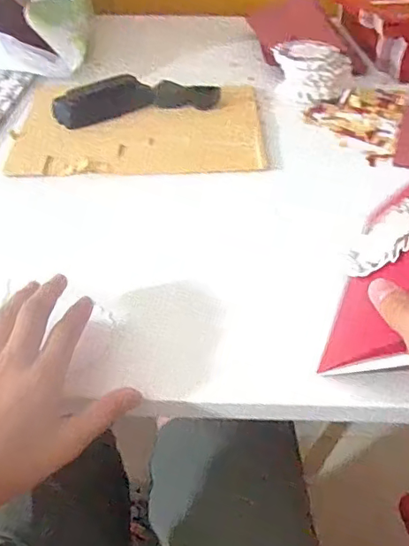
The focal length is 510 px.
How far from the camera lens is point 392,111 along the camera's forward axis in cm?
58.7

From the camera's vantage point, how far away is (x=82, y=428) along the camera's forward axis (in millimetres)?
287

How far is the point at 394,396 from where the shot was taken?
1.041 feet

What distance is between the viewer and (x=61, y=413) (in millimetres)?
282

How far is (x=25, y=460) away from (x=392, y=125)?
1.634 feet

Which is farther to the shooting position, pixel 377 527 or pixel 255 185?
pixel 377 527

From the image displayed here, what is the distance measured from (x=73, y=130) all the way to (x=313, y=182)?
0.258 metres

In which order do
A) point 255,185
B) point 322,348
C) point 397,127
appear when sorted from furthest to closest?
point 397,127 → point 255,185 → point 322,348

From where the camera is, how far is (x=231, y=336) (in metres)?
0.356

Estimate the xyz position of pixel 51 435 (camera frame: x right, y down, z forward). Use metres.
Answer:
(-0.084, 0.089, 0.277)

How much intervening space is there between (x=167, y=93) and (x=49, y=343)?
388 mm

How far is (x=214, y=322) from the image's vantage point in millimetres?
364

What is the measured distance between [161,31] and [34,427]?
541 mm

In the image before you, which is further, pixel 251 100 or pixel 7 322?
pixel 251 100

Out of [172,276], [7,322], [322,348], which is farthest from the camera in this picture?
[172,276]

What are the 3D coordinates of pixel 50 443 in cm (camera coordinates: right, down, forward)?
(-8.5, 9.4, 27.6)

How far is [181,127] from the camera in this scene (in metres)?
0.566

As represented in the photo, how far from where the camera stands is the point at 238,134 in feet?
1.835

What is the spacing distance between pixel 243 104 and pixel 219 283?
0.288 m

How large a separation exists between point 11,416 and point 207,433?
0.172 meters

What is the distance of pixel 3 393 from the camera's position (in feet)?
0.897

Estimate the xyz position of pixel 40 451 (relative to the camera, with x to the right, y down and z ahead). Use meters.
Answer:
(-0.090, 0.097, 0.272)
